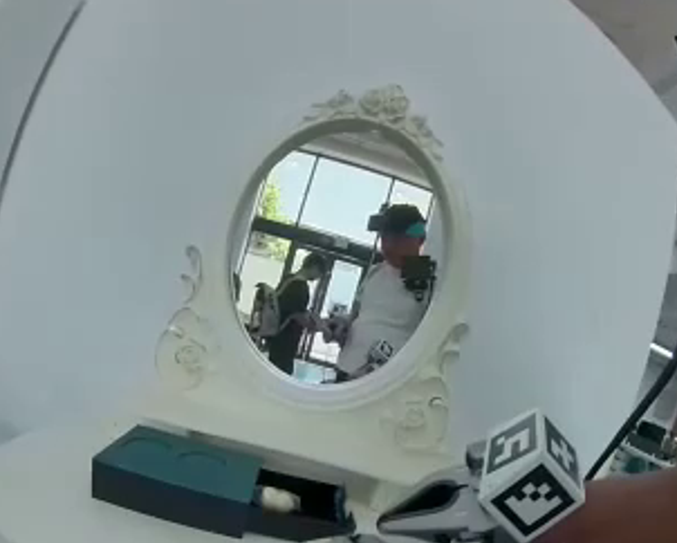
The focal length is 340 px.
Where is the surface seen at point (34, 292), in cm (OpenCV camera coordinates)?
(-82.3, 0.1, 76.0)

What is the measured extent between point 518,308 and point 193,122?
92.2 cm

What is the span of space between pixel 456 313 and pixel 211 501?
0.658m

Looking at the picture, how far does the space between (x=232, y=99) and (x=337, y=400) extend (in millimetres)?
765

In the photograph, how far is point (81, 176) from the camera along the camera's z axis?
797mm

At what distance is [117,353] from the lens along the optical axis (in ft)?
2.382

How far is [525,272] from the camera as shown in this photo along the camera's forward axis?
82.5 centimetres

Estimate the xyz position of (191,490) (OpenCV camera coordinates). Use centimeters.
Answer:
(-22.2, 30.6, 39.7)

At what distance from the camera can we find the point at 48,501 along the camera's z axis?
33.3 cm

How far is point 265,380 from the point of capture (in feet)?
2.349

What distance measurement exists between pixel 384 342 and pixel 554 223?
1.871ft

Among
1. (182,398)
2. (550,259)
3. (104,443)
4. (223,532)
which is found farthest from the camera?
(550,259)

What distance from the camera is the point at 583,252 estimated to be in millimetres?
856

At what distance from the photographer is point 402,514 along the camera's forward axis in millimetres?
273

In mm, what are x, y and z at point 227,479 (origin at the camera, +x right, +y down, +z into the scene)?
(-184, 323, 455)

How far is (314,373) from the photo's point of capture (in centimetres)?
76.2

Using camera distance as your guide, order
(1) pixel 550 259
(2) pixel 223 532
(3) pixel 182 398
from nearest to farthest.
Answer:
(2) pixel 223 532
(3) pixel 182 398
(1) pixel 550 259

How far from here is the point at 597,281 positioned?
0.851 m

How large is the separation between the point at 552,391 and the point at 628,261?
487 millimetres

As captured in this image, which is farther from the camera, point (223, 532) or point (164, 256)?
point (164, 256)

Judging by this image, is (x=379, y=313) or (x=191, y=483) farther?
(x=379, y=313)

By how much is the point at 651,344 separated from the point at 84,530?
4.975ft
